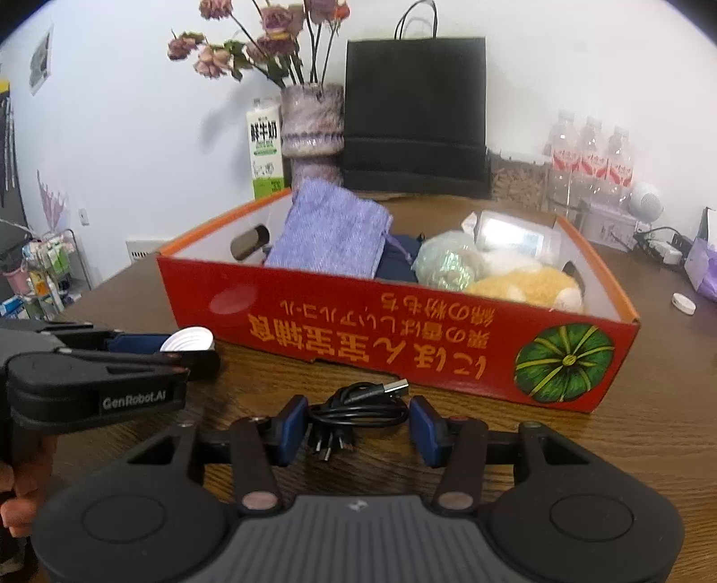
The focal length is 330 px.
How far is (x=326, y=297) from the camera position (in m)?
0.185

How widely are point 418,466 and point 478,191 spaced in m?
0.495

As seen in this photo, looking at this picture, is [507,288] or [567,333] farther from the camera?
[507,288]

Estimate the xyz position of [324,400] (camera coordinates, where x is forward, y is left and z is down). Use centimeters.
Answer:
(19.9, 2.1, 4.6)

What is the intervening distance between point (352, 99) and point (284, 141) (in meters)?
0.163

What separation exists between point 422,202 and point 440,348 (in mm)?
237

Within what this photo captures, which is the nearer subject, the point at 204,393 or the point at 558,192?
the point at 204,393

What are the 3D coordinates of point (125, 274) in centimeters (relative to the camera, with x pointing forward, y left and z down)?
(38.4, 33.2, -7.0)

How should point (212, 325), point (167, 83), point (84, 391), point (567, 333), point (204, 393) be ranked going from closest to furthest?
point (84, 391)
point (567, 333)
point (204, 393)
point (212, 325)
point (167, 83)

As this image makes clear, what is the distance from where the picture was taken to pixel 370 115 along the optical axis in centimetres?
51.0

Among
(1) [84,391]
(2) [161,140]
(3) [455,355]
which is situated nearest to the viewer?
(1) [84,391]

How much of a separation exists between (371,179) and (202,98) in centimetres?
57.9

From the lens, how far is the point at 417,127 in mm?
495

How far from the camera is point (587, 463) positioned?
0.062 m

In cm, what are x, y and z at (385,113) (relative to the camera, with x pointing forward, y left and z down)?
(50.1, -4.6, -36.8)

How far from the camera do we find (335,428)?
14.8cm

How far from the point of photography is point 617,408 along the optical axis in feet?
0.571

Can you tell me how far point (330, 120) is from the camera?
0.544m

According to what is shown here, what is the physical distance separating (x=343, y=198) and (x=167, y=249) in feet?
0.505

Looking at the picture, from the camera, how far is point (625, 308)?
0.487 feet

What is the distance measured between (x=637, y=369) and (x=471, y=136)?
0.440 metres

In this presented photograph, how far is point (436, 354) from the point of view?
0.185 metres

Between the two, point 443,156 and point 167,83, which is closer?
point 443,156
